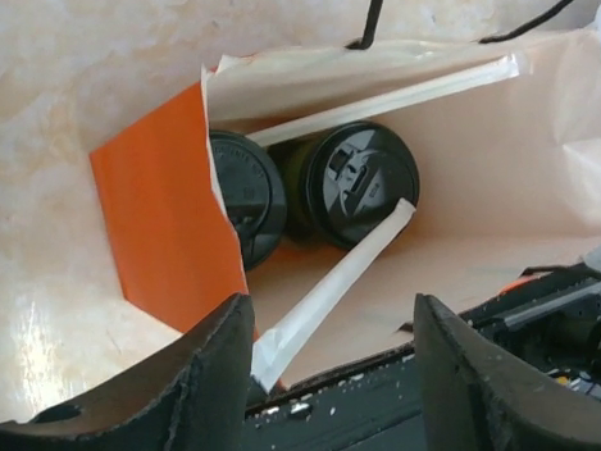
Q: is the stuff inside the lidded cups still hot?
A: can't tell from a photo
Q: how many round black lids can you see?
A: two
Q: The long white stick at (x=337, y=287) — depth? Report lengths in centimetres.
A: Approximately 23.3 centimeters.
Q: How far is the takeout coffee at (x=363, y=185) from where the picture was taken? Report lengths in centimetres.
A: Approximately 37.1 centimeters.
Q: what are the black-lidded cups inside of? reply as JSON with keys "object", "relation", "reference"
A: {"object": "black-lidded cups", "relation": "in", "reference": "paper bag"}
